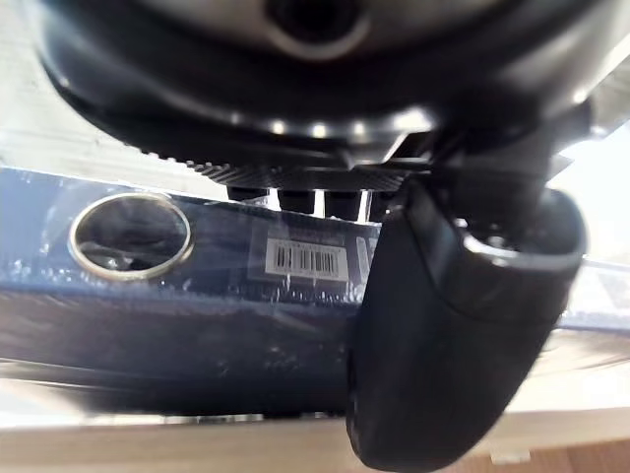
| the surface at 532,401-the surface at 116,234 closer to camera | the surface at 116,234 |
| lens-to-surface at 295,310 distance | 7.8 centimetres |
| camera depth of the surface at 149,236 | 8.2 centimetres |
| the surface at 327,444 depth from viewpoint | 10.6 centimetres |
